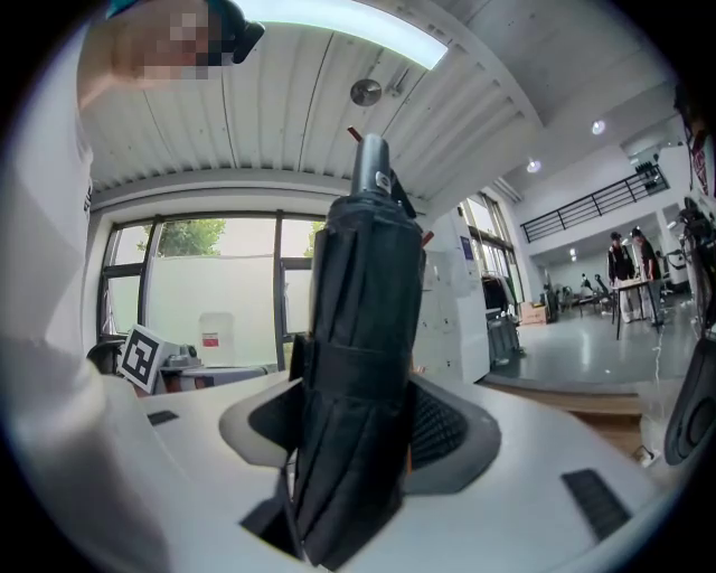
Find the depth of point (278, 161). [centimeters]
149.9 cm

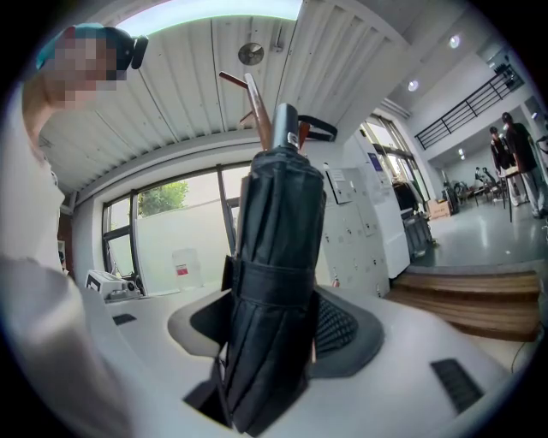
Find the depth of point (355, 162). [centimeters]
211.0 cm

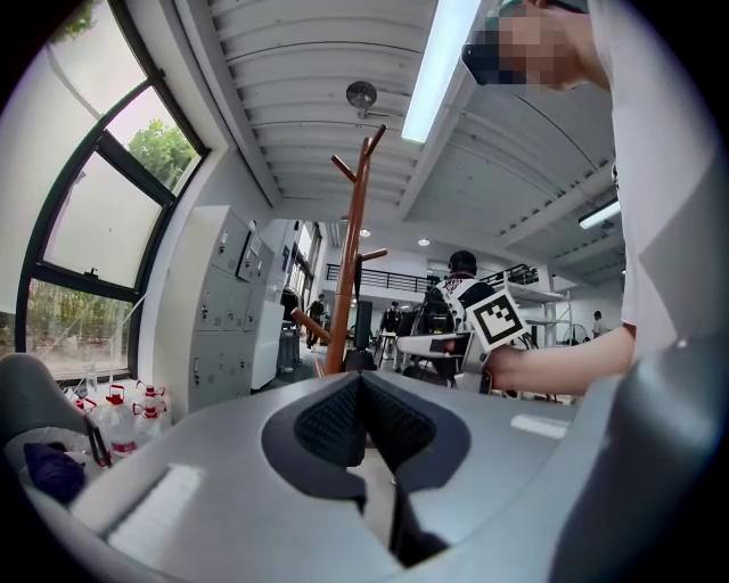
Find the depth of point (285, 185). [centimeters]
207.5 cm

